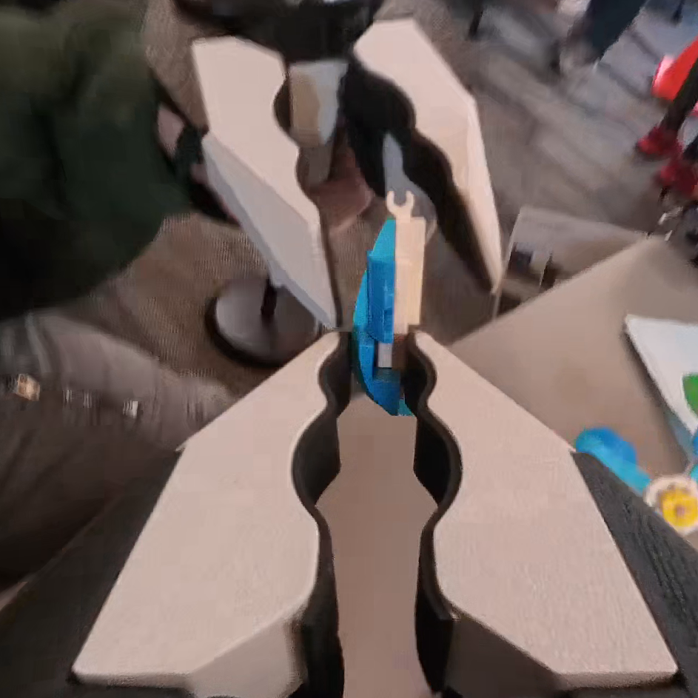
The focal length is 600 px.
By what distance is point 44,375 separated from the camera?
44.3cm

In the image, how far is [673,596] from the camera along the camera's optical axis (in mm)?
68

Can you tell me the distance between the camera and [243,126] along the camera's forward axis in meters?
0.169

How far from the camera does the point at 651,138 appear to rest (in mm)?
2412

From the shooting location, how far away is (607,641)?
0.063 m

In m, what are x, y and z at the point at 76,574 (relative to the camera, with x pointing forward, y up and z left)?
(0.076, -0.029, 0.034)

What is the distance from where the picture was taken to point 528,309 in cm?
46.5

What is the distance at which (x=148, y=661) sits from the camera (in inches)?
2.53

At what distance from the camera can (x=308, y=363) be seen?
120 millimetres

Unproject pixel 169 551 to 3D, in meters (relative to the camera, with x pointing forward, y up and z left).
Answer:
(0.078, -0.027, 0.023)

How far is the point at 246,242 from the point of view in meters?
1.458
